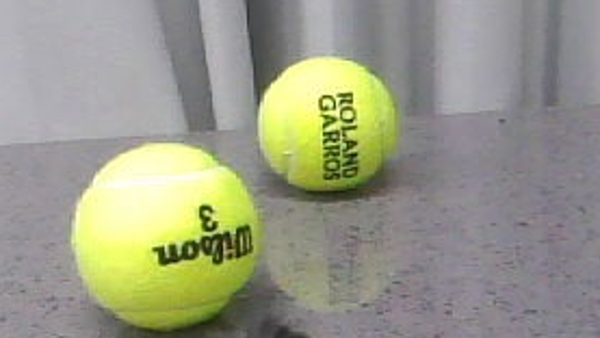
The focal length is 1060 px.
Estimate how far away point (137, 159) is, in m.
0.380
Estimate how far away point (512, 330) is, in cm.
37.3
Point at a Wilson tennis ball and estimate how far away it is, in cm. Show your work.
Location: (165, 222)
Edge pixels: (72, 236), (258, 236)
Span in pixels = 258 - 72 = 186 px
Actual span ≈ 6.6 cm
Depth = focal length * actual span / span in pixels = 1060 * 6.6 / 186 = 37.6 cm
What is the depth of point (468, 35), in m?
0.652
